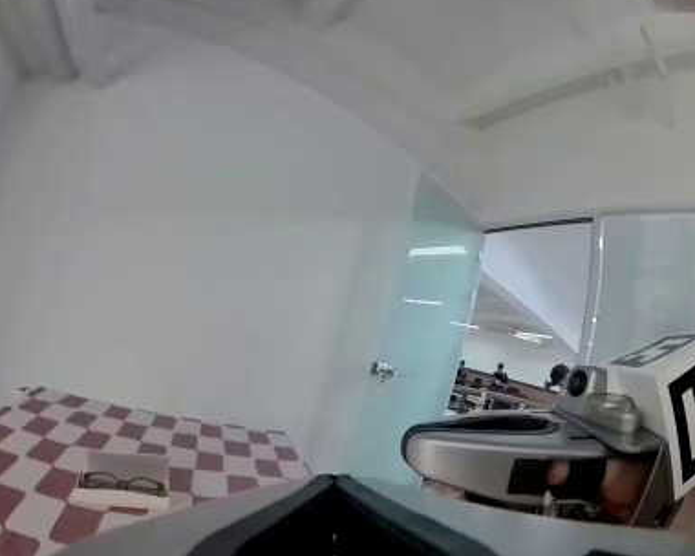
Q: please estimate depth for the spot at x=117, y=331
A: 1.024 metres
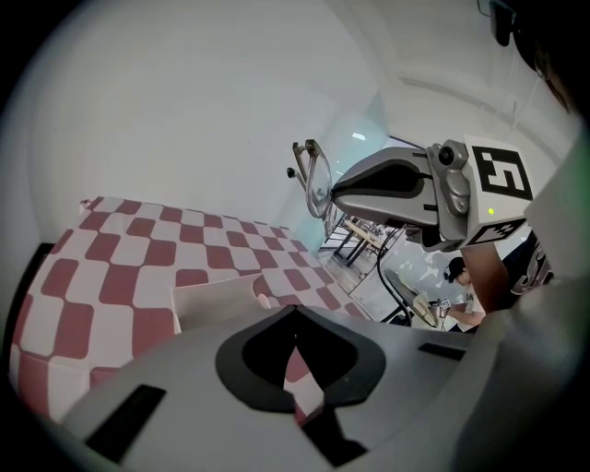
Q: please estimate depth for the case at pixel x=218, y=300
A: 0.210 metres
